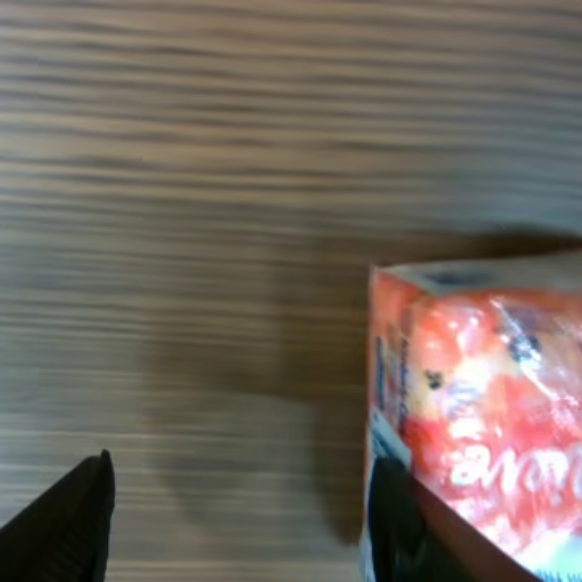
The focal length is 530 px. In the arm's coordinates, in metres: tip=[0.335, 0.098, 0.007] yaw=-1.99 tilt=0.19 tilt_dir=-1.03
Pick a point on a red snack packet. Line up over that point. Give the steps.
Red snack packet: at (548, 356)
Going straight down, the gripper lands at: (231, 431)
Offset right in the picture ≈ 0.050 m
Offset up in the picture ≈ 0.026 m
Picture right, in the arm's axes = (cos(yaw), sin(yaw)) = (cos(-1.99), sin(-1.99)) = (-0.407, -0.913)
Picture up, in the arm's axes = (-sin(yaw), cos(yaw)) = (0.913, -0.407)
Move = offset right · picture right + offset up · picture up = 0.050 · (-0.407, -0.913) + 0.026 · (0.913, -0.407) = (0.003, -0.056) m
Goal = tip + move = (0.335, 0.098) + (0.003, -0.056) = (0.338, 0.042) m
Distance to move = √(0.003² + (-0.056)²) = 0.056 m
Lined up to begin with (within 0.02 m)? 0.056 ≥ 0.02, so no
